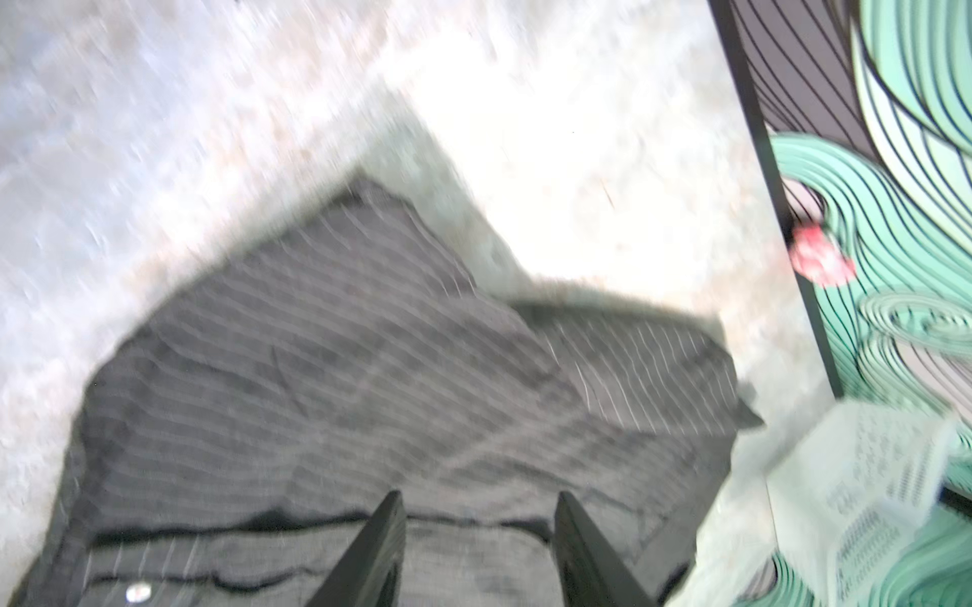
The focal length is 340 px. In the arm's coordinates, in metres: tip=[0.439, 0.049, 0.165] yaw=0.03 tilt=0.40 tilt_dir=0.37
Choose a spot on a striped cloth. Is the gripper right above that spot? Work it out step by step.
Striped cloth: at (329, 378)
Going straight down, the gripper lands at: (390, 315)
Error right in the picture ≈ -0.043 m
Error up in the picture ≈ -0.036 m
Picture right, in the arm's axes = (cos(yaw), sin(yaw)) = (cos(0.03), sin(0.03)) = (1.000, 0.030)
Picture up, in the arm's axes = (-sin(yaw), cos(yaw)) = (-0.030, 1.000)
Move = error right · picture right + error up · picture up = -0.043 · (1.000, 0.030) + (-0.036) · (-0.030, 1.000) = (-0.042, -0.037) m
New position = tip + move = (0.439, 0.049) + (-0.042, -0.037) = (0.397, 0.012) m
Length of the move = √((-0.042)² + (-0.037)²) = 0.056 m
Lined up (within 0.02 m)? 0.056 ≥ 0.02, so no
